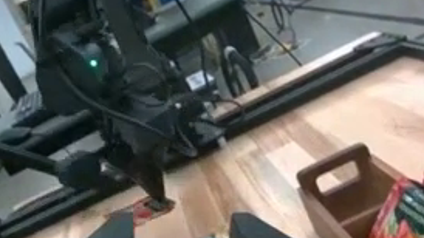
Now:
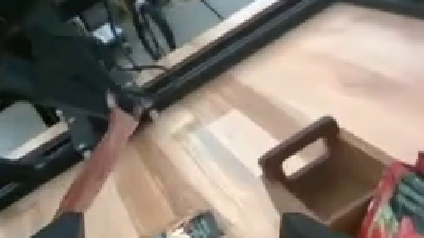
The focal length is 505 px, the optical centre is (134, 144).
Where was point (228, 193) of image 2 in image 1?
[274, 207]
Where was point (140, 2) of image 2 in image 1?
[228, 49]
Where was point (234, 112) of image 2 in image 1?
[292, 143]
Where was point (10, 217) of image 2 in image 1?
[86, 217]
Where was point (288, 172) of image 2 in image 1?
[322, 188]
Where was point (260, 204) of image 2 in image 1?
[298, 215]
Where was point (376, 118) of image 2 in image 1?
[415, 155]
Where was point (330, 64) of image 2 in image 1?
[385, 108]
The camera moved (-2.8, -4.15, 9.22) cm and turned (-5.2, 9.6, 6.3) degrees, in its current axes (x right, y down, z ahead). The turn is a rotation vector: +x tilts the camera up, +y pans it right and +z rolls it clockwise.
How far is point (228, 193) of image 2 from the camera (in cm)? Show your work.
Match in image 1: (274, 207)
Lens distortion: small
Corrected for the turn = (274, 207) rotated by (5.2, -9.6, -6.3) degrees = (189, 149)
Disparity in y = 149 - 193 = -44 px
Pixels from centre = 149 - 144 = 5 px
Depth = (focal length · move down - pixels from centre · move ahead) / disparity = (505 · (-4.15) - 5 · 9.22) / (-44) = (-2095.75 - 46.1) / (-44) = -2141.85 / (-44) = 48.7 cm
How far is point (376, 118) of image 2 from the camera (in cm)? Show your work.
Match in image 1: (415, 155)
Lens distortion: small
Corrected for the turn = (415, 155) rotated by (5.2, -9.6, -6.3) degrees = (311, 86)
Disparity in x = 311 - 376 = -65 px
Pixels from centre = 311 - 134 = 177 px
Depth = (focal length · move right - pixels from centre · move ahead) / disparity = (505 · (-2.8) - 177 · 9.22) / (-65) = (-1414 - 1631.94) / (-65) = -3045.94 / (-65) = 46.9 cm
